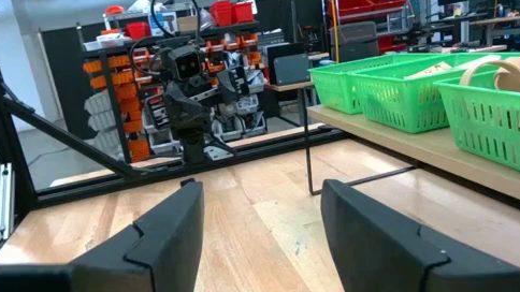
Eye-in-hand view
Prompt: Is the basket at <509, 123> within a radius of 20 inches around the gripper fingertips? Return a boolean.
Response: true

